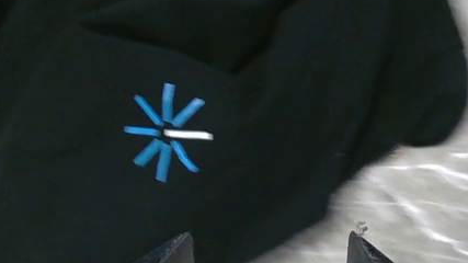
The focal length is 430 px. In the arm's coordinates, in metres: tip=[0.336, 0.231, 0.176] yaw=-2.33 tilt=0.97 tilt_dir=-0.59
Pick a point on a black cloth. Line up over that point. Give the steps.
Black cloth: at (232, 35)
Where the gripper would land: (332, 233)
Error right in the image ≈ -0.055 m
Error up in the image ≈ 0.127 m
Image right, in the arm's axes = (cos(yaw), sin(yaw)) = (cos(-2.33), sin(-2.33)) = (-0.688, -0.725)
Image up, in the arm's axes = (-sin(yaw), cos(yaw)) = (0.725, -0.688)
Move = error right × image right + error up × image up = -0.055 × (-0.688, -0.725) + 0.127 × (0.725, -0.688) = (0.130, -0.048) m
New position = tip + move = (0.336, 0.231) + (0.130, -0.048) = (0.466, 0.183) m
Length of the move = √(0.130² + (-0.048)²) = 0.139 m
Lined up before the move (within 0.02 m)? 0.139 ≥ 0.02, so no
